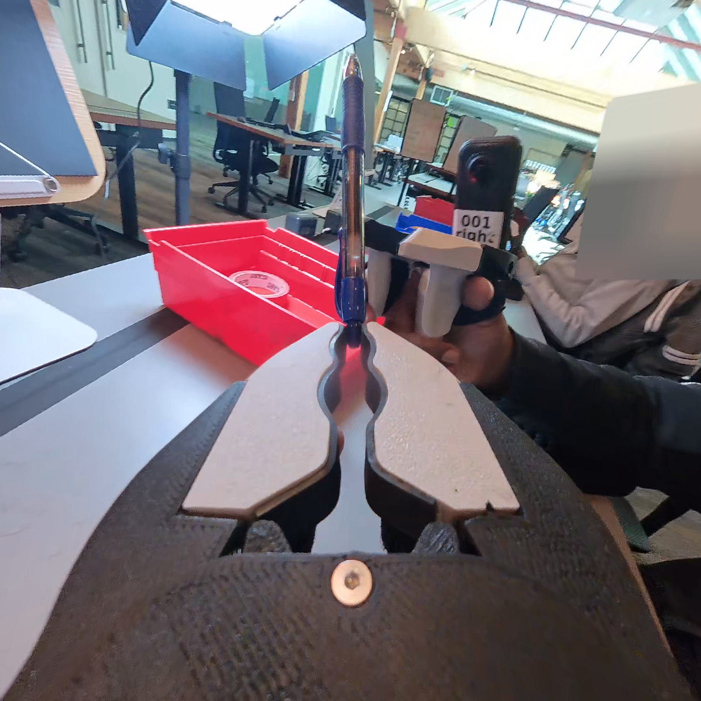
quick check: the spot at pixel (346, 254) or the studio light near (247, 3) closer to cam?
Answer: That's the spot at pixel (346, 254).
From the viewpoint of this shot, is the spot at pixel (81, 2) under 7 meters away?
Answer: yes
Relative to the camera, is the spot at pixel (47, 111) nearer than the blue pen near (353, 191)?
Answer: no
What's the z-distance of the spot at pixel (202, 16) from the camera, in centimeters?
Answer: I'd estimate 50.4 centimeters.
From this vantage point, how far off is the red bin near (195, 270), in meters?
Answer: I'd estimate 0.399 meters.
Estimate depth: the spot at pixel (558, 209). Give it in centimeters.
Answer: Maybe 472.6 centimeters.
